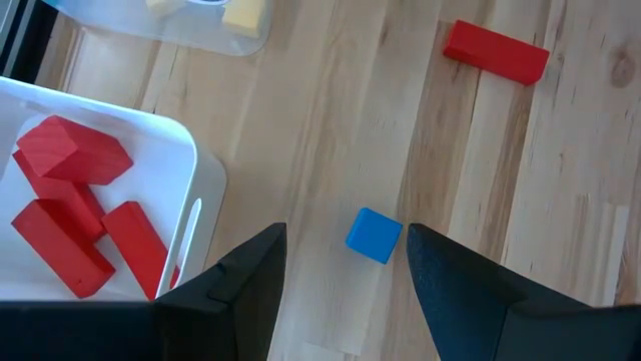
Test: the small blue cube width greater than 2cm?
yes

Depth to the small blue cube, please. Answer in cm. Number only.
22.6

